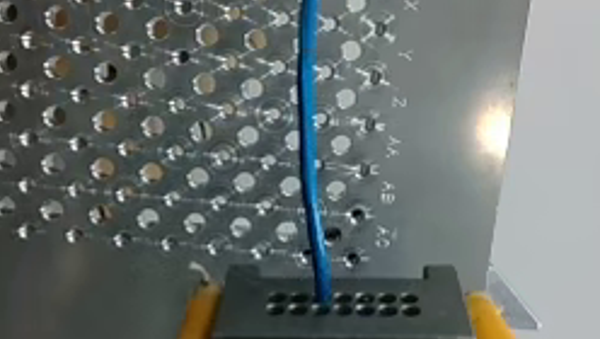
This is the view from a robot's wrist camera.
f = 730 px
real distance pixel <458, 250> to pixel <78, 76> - 7.0 inches
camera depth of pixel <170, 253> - 12.6 inches
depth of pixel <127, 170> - 12.4 inches
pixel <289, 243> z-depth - 12.6 inches
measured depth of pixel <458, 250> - 12.6 inches
